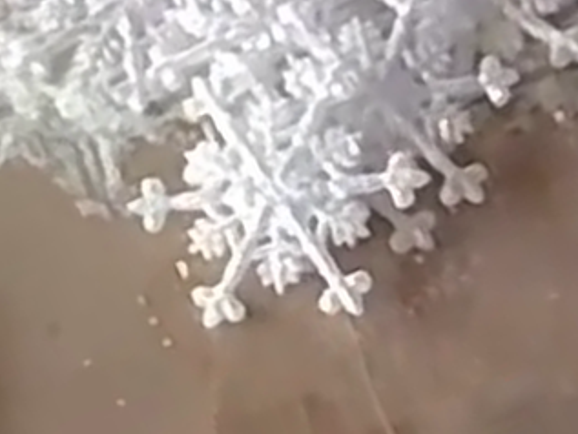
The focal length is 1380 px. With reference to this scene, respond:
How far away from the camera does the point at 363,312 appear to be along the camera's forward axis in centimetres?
52.4

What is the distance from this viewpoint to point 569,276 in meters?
0.533

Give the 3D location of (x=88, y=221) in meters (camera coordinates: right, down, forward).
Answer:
(-0.080, 0.002, 0.547)

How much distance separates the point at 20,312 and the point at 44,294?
1.2 centimetres

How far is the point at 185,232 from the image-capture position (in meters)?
0.536

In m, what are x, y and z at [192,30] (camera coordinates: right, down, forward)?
(-0.041, -0.078, 0.585)

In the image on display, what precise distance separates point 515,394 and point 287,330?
3.45 inches

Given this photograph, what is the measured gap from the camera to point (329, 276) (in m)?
0.519

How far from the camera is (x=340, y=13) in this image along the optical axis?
0.589 meters

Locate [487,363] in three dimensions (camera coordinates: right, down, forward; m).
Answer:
(0.074, 0.055, 0.516)

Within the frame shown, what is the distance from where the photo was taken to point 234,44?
0.577m

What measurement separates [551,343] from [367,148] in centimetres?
10.3

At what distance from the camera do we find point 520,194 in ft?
1.821

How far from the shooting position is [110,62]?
582 millimetres

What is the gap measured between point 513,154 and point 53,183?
7.35 inches

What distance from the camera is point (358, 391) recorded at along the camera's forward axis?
1.672 feet

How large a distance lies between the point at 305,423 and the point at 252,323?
0.144ft

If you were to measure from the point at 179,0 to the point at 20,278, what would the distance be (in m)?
0.141
